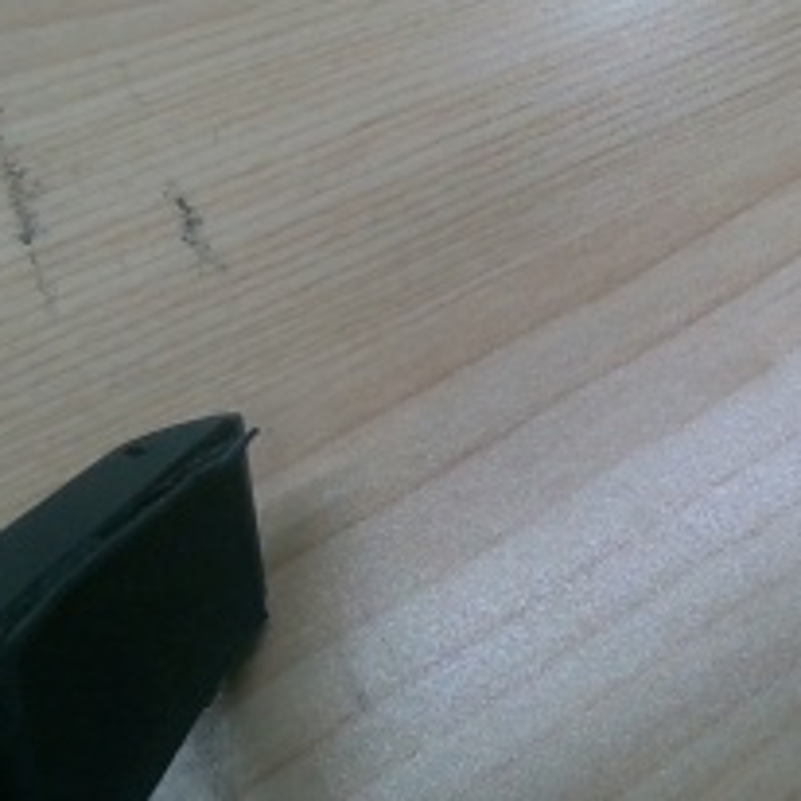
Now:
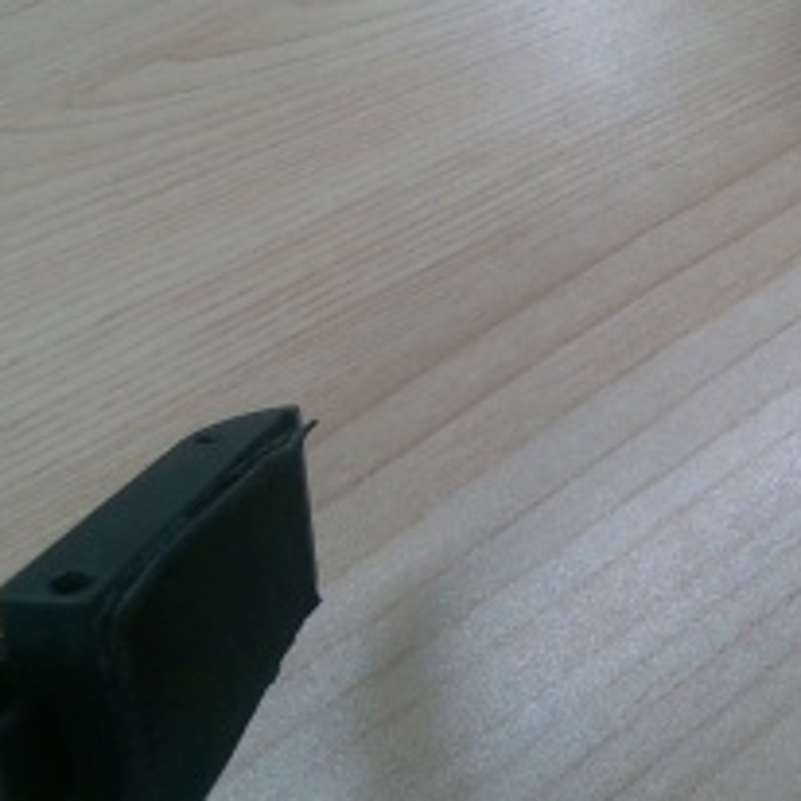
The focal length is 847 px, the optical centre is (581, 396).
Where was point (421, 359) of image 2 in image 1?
[740, 194]
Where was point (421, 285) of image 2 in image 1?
[727, 115]
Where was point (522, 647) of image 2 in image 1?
out of view
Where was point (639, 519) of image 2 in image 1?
out of view
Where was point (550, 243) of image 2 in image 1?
out of view
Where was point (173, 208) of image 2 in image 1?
[422, 12]
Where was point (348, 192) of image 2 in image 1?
[625, 9]
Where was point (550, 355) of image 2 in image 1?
out of view
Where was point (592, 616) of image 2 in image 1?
out of view
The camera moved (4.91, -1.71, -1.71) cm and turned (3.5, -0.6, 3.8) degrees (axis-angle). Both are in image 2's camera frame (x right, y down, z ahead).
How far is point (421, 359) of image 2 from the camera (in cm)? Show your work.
In image 1: (740, 194)
Lens distortion: small
Without the rotation = (740, 194) rotated by (-3.5, 0.6, -3.8) degrees = (735, 237)
Parallax in x = 735 - 421 = 314 px
Pixels from centre = 735 - 581 = 154 px
Depth = (focal length × move right - pixels from centre × move ahead) / parallax = (847 × 4.91 - 154 × (-1.71)) / 314 = (4158.77 - (-263.34)) / 314 = 4422.11 / 314 = 14.1 cm
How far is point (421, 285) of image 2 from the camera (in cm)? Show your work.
In image 1: (727, 115)
Lens distortion: small
Without the rotation = (727, 115) rotated by (-3.5, 0.6, -3.8) degrees = (716, 162)
Parallax in x = 716 - 421 = 295 px
Pixels from centre = 716 - 581 = 135 px
Depth = (focal length × move right - pixels from centre × move ahead) / parallax = (847 × 4.91 - 135 × (-1.71)) / 295 = (4158.77 - (-230.85)) / 295 = 4389.62 / 295 = 14.9 cm
